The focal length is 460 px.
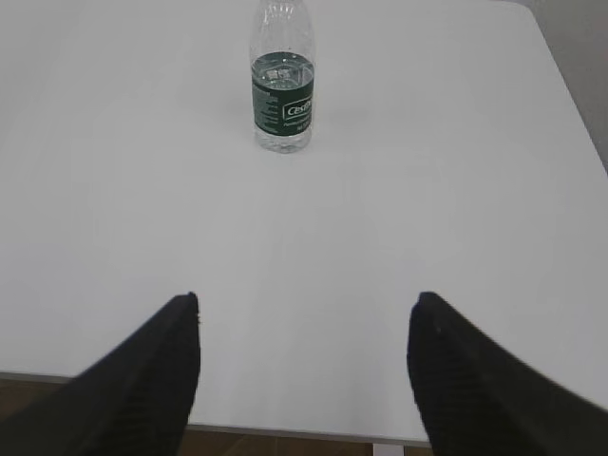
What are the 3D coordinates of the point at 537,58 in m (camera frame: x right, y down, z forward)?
(0.293, -0.194, 0.597)

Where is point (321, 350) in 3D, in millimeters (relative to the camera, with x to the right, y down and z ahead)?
(11, 103, 345)

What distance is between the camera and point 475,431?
3.15 inches

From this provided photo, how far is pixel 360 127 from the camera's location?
0.503m

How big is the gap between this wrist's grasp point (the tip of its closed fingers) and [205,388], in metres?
0.236

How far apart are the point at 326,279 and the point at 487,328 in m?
0.130

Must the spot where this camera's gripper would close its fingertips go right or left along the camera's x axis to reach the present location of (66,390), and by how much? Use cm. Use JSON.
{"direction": "left", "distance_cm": 3.8}

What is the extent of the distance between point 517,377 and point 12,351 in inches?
14.24

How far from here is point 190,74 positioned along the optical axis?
1.800ft

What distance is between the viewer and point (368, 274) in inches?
15.25

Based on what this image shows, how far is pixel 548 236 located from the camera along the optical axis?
1.375 feet

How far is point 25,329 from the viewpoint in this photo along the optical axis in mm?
346

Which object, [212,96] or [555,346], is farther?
[212,96]

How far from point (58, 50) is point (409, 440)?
0.562 metres

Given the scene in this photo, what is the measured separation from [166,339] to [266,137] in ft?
1.252

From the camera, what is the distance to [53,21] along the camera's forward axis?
1.978 feet

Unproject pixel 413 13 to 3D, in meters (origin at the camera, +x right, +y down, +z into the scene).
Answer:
(0.150, -0.275, 0.655)

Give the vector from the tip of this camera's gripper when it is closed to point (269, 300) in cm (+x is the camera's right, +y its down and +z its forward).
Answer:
(-2.8, 4.6, 24.7)

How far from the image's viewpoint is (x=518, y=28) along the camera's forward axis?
2.100 ft

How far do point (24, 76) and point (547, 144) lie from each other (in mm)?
580

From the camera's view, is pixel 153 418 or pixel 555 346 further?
pixel 555 346

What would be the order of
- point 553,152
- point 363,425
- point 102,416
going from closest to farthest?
point 102,416, point 363,425, point 553,152

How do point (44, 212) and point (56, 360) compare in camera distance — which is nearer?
point (56, 360)

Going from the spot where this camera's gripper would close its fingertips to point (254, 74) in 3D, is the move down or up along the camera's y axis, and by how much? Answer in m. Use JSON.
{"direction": "up", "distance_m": 0.148}

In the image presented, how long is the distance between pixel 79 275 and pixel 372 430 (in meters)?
0.253

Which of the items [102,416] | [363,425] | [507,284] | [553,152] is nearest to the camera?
[102,416]

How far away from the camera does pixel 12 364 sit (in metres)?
0.330
